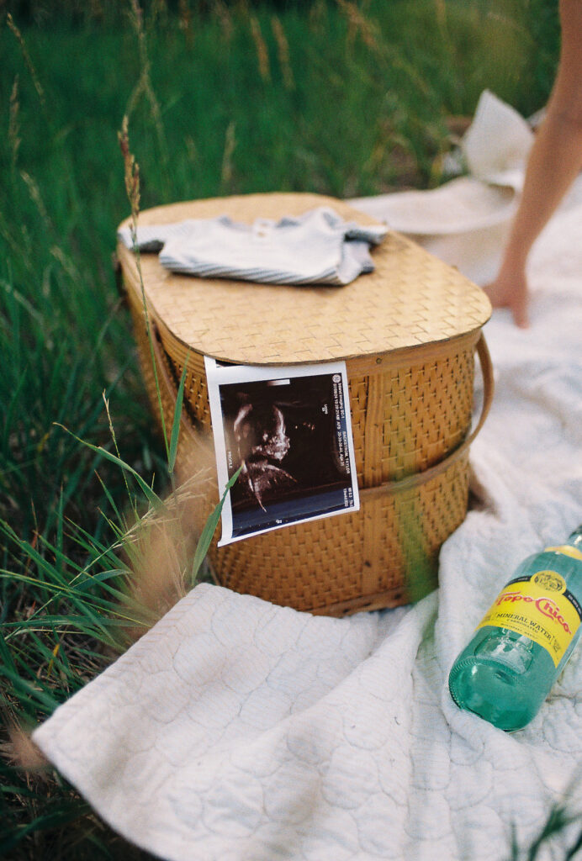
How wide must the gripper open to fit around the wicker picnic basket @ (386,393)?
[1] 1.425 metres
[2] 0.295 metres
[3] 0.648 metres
[2]

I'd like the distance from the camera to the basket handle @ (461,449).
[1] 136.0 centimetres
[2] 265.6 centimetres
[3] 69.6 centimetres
[3]

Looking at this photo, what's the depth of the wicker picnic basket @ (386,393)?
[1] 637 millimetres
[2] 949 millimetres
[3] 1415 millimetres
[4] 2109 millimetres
[1]

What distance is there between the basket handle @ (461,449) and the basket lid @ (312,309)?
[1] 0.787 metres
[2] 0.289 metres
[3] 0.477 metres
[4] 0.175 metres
[4]

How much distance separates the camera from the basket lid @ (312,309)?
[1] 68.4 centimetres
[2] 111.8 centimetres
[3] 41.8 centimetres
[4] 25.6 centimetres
[1]

